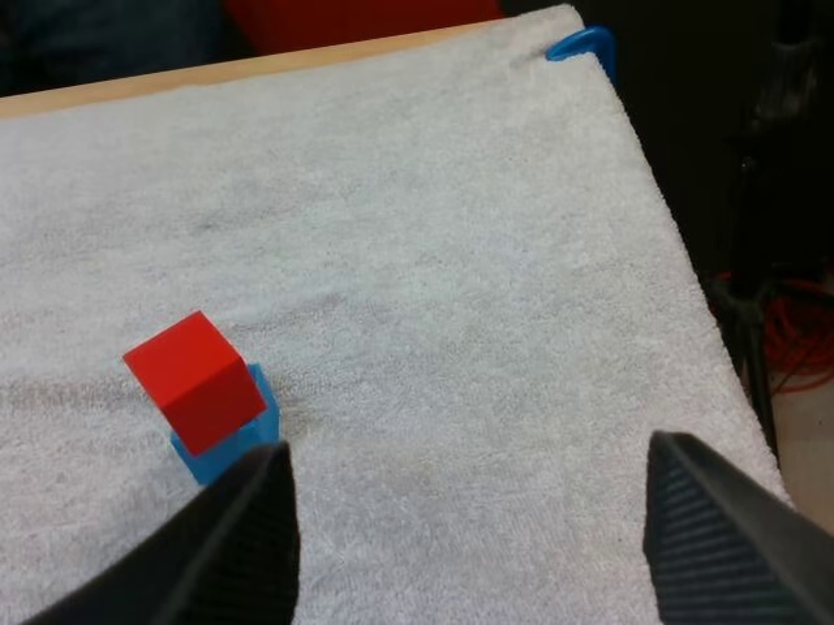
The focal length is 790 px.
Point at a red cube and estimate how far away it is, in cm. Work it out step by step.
Position in the image: (189, 370)
Edges: (162, 330), (234, 432)
Span in pixels = sqrt((234 - 162)^2 + (432 - 330)^2) = 125 px
Actual span: about 5.5 cm
Depth = focal length * actual span / span in pixels = 790 * 5.5 / 125 = 34.8 cm
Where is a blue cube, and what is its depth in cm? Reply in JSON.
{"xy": [262, 430], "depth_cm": 37.4}
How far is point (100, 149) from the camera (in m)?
0.614
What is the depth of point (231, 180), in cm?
56.5
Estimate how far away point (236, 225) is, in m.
0.527
